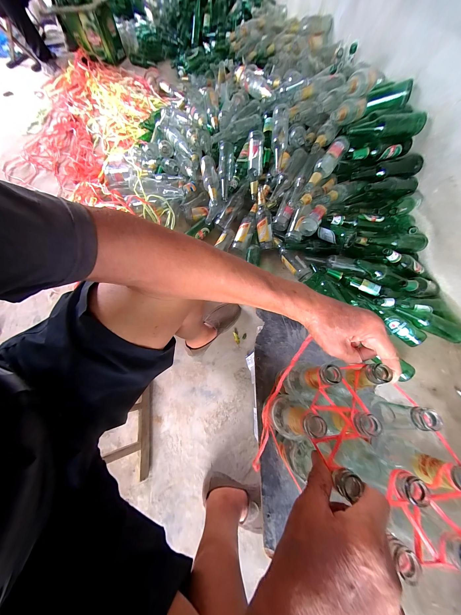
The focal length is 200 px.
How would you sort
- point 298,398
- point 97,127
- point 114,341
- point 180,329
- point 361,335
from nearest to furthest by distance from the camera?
point 361,335 < point 114,341 < point 298,398 < point 180,329 < point 97,127

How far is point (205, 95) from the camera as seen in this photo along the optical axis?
1.042m

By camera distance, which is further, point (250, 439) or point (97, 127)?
point (97, 127)

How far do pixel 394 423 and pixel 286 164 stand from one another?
984mm

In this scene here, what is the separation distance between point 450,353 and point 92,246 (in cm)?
119.4

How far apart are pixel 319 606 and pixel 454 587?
35.50 inches

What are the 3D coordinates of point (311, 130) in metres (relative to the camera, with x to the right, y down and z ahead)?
(0.367, -0.798, 0.888)

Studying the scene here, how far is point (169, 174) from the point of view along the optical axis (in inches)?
39.57

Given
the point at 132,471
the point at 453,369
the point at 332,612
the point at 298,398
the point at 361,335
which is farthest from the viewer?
the point at 453,369

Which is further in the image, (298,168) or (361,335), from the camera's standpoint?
(298,168)

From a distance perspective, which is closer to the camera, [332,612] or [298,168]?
[332,612]

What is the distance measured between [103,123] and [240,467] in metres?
2.361

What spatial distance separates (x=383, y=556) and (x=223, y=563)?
331 mm

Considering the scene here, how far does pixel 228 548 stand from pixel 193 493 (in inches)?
11.76

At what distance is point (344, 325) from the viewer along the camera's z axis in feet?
0.822

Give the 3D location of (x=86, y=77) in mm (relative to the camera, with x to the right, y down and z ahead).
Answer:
(-1207, -1923, 1644)

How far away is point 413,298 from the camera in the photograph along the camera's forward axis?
0.791m

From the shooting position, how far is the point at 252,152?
84.6 cm

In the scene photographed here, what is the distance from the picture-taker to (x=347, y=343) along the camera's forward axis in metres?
0.264

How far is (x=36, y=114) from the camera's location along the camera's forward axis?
163.9cm

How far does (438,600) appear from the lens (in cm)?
54.5

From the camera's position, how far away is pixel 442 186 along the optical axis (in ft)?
2.499

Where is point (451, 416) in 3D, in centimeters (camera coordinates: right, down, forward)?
(79.4, 39.0, 70.4)
